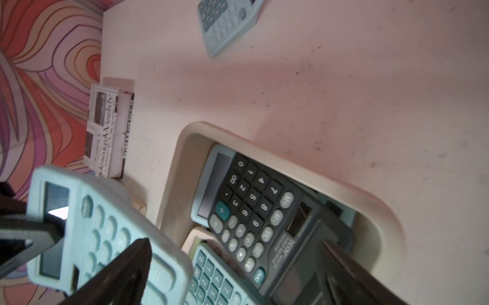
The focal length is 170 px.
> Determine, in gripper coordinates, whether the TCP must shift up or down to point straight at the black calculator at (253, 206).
Down
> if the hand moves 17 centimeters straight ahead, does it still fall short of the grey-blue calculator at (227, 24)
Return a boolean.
True
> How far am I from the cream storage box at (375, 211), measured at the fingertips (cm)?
9.5 centimeters
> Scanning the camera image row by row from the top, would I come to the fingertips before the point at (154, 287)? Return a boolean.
True
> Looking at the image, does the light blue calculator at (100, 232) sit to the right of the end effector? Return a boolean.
False
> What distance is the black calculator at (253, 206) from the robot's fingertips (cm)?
10.4 centimeters
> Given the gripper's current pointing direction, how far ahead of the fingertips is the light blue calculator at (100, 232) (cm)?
2.9 centimeters
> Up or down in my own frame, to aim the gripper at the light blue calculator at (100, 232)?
Down
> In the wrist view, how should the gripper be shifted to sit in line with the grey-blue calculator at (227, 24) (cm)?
Left by 1.9 centimeters and up by 14.6 centimeters
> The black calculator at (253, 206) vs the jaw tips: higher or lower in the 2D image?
Higher
